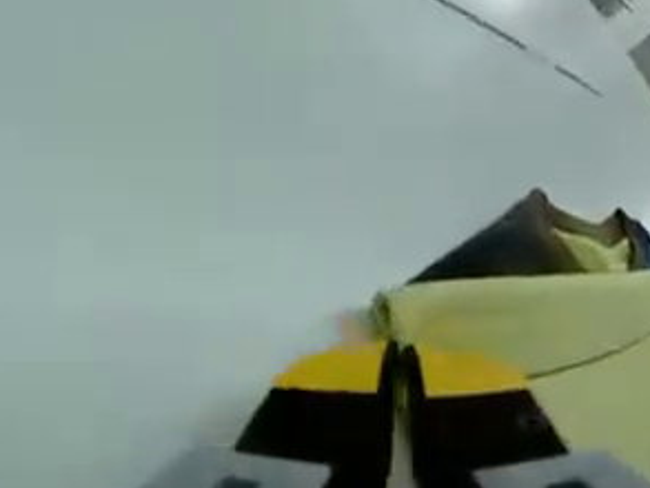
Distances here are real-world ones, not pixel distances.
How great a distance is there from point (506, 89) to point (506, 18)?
13.1 cm

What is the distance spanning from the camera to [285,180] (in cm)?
15.4

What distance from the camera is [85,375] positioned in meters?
0.096

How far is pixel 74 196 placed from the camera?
112mm

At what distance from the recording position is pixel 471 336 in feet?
0.490

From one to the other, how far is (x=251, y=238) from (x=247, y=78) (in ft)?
0.210

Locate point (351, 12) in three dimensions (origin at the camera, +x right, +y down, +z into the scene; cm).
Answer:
(1.2, -12.1, 22.4)

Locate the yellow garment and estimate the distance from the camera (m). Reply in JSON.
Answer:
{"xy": [600, 349], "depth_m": 0.191}

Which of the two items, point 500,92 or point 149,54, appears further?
point 500,92

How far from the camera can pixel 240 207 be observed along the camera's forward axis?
0.458 feet

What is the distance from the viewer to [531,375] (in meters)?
0.152

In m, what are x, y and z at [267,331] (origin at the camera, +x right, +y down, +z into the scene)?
(-0.016, 0.024, 0.127)

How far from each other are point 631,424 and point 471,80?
0.219 m

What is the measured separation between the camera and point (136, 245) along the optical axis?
0.117 metres

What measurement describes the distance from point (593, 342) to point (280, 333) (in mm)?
149

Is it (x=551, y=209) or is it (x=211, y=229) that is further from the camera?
(x=551, y=209)

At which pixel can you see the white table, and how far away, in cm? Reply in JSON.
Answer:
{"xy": [69, 114], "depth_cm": 11.8}

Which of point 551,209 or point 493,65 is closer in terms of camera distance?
point 551,209

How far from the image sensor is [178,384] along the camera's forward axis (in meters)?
0.108
